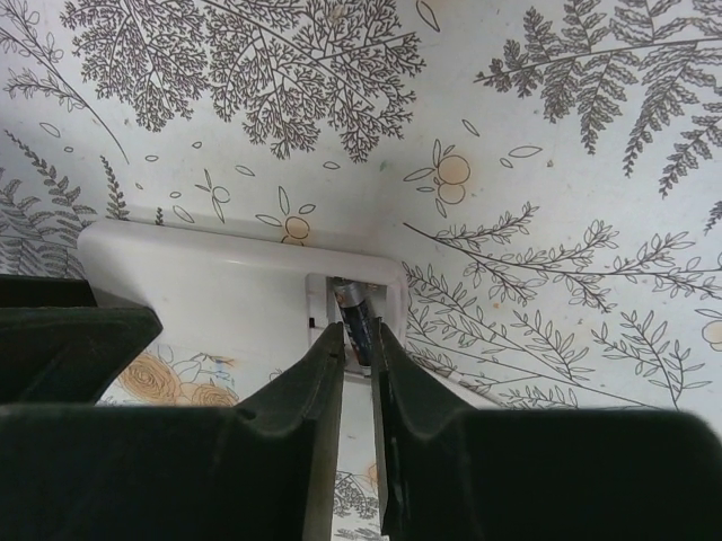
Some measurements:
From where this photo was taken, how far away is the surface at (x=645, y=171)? ~5.1 in
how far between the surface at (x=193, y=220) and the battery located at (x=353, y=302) ~2.9 in
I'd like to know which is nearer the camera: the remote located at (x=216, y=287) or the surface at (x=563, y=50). The surface at (x=563, y=50)
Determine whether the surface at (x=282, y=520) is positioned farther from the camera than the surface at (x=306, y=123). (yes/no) No
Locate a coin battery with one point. I'd need a view that shows the coin battery, and this one doesn't.
